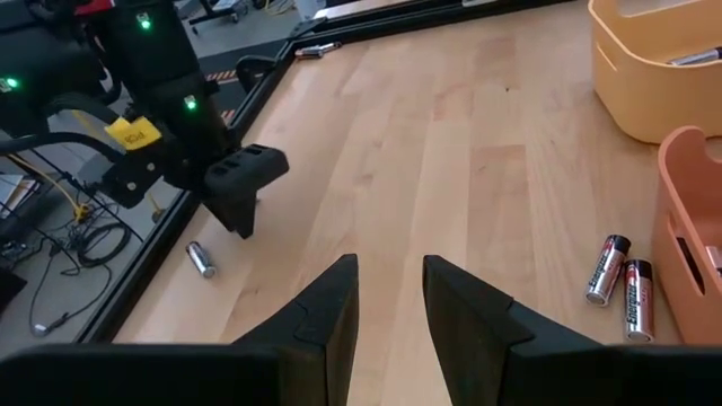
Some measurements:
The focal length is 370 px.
Estimate the distance that separates pixel 590,318 and pixel 27,167. [centimeters] Tell me briefly.
About 316.8 cm, straight-line.
does pixel 27,167 sit closer to the lens than pixel 538,109 does
No.
How much distance separates the camera from pixel 560,347 in centimeters? Tell me briefly.
5.6 cm or so.
Range to pixel 590,318 in centimeters? Tell me briefly.
I'd estimate 22.3 cm.
Estimate the real-world distance between pixel 538,109 and pixel 169,21. [centimeters] Tell me briefly.
Roughly 33.2 cm in a straight line.
Could you check which is nearer to the camera, pixel 169,21 or pixel 379,68? Tell me briefly.
Pixel 169,21, by the look of it.
